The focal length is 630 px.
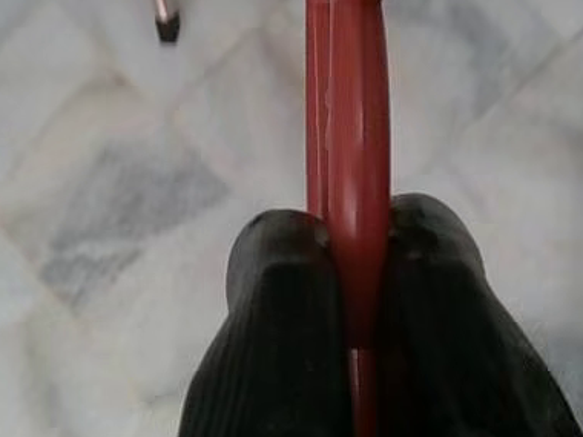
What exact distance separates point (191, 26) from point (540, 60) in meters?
0.428

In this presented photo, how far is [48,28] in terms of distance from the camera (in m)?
0.843

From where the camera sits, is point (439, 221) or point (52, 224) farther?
point (52, 224)

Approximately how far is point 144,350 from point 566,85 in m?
0.561

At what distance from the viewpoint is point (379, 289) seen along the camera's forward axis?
76 millimetres

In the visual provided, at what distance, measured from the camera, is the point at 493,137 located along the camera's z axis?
2.210ft

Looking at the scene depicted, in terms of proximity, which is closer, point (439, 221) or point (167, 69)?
point (439, 221)

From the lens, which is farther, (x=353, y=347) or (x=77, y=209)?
(x=77, y=209)

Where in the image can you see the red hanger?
(350, 63)

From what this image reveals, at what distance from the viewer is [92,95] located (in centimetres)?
80.8

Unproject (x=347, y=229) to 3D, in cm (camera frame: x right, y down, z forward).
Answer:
(0.7, 0.1, 7.7)

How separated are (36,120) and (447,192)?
540 mm

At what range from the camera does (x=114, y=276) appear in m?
0.755

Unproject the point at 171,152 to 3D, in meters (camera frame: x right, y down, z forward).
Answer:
(-0.147, -0.082, 0.765)

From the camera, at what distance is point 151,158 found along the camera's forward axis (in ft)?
2.529

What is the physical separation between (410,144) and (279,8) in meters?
0.244

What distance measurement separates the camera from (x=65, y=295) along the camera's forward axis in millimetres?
768

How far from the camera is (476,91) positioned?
2.251 feet
